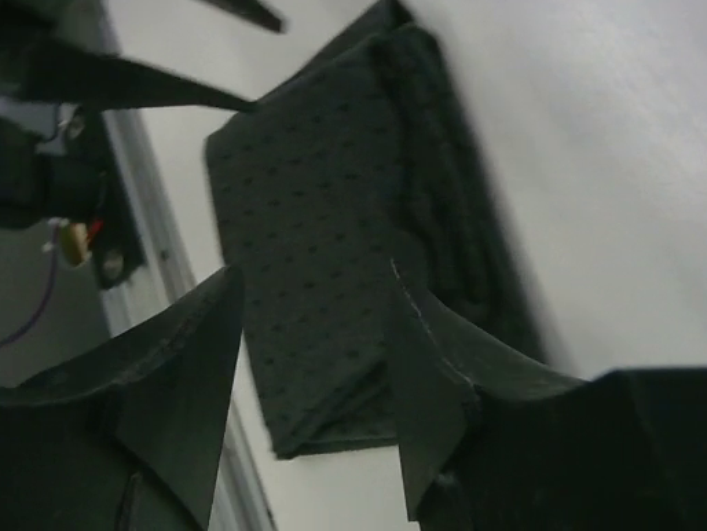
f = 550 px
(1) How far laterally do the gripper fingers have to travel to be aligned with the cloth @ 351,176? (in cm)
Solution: 1.8cm to the right
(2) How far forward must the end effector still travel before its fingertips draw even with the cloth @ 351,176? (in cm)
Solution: 13.8cm
